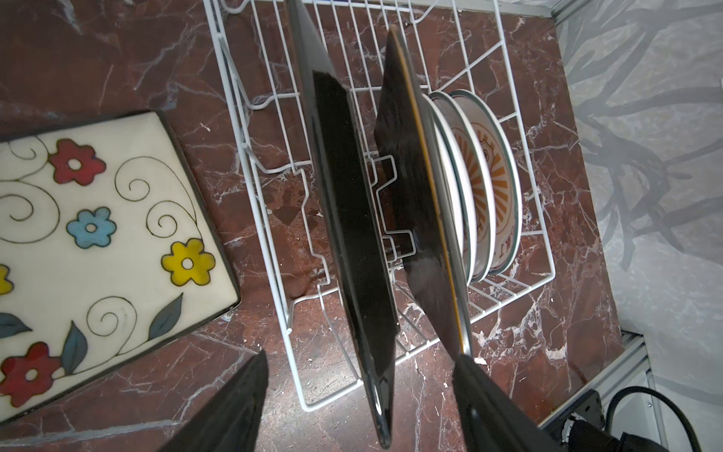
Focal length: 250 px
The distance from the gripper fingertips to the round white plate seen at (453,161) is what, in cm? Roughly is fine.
It's 15 cm.
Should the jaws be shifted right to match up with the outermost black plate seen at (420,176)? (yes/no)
Yes.
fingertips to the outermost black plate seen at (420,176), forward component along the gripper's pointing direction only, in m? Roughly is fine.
0.09 m or so.
